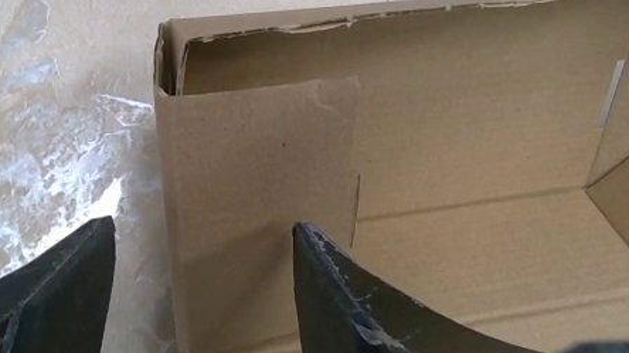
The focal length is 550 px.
[request] What's the along-axis gap between the gripper tips and the plain brown cardboard paper box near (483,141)? I need it in centimetres. Round it.
[reply] 5 cm.
[request] Align with the plain brown cardboard paper box: left or right?
[reply] Right.
